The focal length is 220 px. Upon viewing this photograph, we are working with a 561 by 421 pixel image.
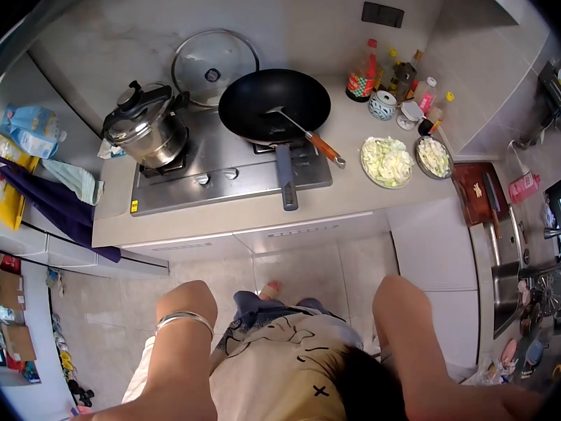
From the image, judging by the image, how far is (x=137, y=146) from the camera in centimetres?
51.8

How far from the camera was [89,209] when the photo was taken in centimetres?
66.2

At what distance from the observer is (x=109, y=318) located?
4.326 ft

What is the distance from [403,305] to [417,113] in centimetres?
78.1

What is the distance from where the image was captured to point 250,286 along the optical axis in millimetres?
1407

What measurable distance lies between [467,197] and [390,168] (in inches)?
16.62

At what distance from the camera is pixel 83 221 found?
0.590m

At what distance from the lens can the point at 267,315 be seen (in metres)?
0.459

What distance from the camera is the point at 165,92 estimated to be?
1.539ft

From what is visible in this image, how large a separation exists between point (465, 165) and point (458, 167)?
0.208ft

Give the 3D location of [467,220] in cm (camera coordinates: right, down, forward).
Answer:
(74.0, 3.7, 60.6)

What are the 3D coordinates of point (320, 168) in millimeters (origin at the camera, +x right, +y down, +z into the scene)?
(132, -136, 685)

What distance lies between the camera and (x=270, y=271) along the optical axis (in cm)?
146.9

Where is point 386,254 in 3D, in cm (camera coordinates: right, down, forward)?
(80.9, 33.5, 146.9)

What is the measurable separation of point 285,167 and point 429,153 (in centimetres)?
56.0

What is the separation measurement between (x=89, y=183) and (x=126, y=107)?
1.445 ft

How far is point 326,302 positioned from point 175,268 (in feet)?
3.766

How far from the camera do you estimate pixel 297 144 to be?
0.691 m
